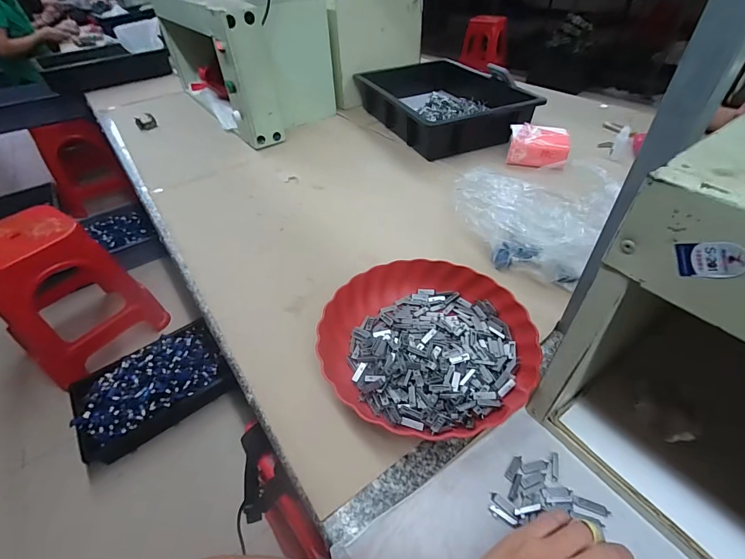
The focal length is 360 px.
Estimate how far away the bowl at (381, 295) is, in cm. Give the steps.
Edge pixels: (315, 349), (541, 349)
Actual size ≈ 27.5 cm
Size in the image = 541 - 315 = 226 px
Distance from the camera = focal length · actual size / size in the image = 360 · 27.5 / 226 = 43.8 cm
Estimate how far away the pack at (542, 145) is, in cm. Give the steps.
Edge pixels: (508, 149), (570, 149)
Actual size ≈ 13.4 cm
Size in the image = 570 - 508 = 62 px
Distance from the camera = focal length · actual size / size in the image = 360 · 13.4 / 62 = 77.8 cm
